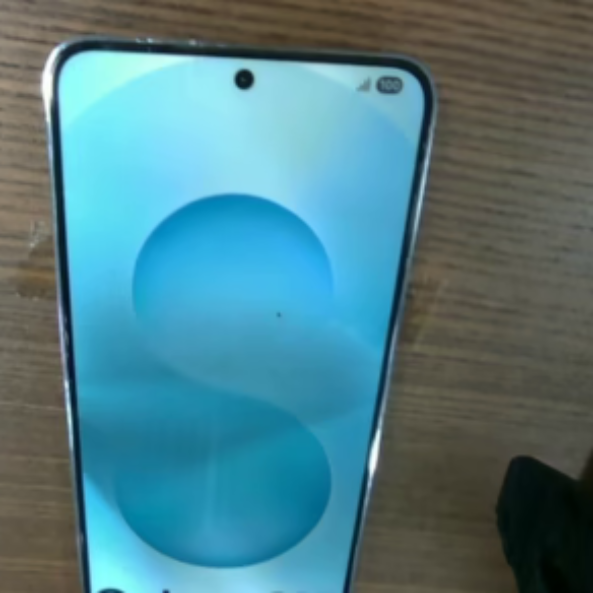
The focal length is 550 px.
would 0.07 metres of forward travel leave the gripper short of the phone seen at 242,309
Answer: No
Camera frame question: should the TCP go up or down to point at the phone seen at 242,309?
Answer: Up
